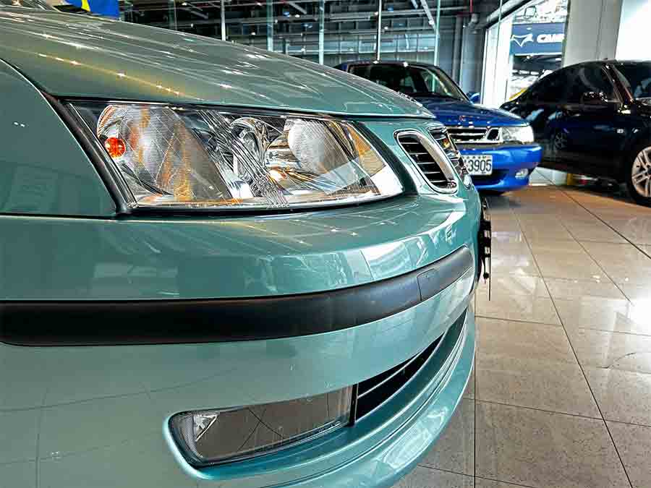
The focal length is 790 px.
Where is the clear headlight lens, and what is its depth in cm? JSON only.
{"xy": [237, 157], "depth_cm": 116.2}
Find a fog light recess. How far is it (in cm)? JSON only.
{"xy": [258, 427], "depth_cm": 113.5}
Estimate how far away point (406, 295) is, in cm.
118.5
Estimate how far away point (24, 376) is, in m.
1.028
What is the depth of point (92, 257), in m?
1.032
